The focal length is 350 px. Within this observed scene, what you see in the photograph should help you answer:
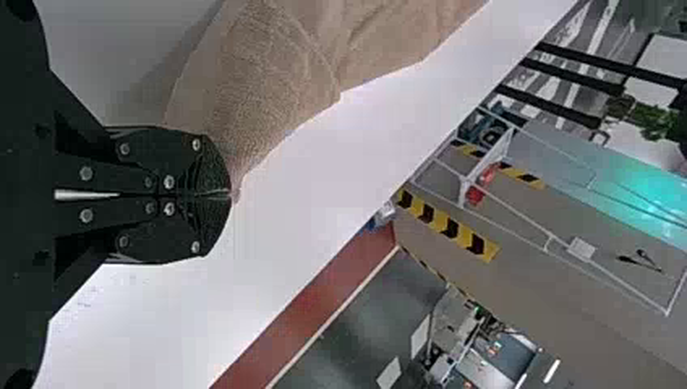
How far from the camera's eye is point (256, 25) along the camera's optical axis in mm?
255

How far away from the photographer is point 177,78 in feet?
0.901

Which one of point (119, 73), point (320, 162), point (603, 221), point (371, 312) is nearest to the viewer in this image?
point (119, 73)

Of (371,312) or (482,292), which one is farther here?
(371,312)

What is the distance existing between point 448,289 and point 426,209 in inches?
184.74

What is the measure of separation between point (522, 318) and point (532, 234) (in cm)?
63.2

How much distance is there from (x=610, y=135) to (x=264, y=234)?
10498 mm

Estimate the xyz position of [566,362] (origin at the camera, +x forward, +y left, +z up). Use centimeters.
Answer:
(233.8, -145.9, -113.6)

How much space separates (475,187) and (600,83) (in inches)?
37.76

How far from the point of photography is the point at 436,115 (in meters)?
0.589

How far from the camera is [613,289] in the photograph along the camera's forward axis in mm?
1885

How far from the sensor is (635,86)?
8563 millimetres

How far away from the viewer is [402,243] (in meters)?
2.987

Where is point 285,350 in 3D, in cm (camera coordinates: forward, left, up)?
(260.0, 46.6, -117.1)

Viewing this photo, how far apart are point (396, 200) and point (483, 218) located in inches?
23.80

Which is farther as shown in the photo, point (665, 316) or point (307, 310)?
point (307, 310)

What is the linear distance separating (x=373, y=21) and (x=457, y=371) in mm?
13801

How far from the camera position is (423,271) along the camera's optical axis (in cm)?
445.3

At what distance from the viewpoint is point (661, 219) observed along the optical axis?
2.094 meters

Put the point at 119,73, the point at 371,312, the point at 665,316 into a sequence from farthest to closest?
the point at 371,312 → the point at 665,316 → the point at 119,73

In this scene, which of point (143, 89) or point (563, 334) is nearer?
point (143, 89)

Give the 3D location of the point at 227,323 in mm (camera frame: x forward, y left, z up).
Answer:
(438, 152, -163)

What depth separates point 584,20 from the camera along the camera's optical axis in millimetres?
3916
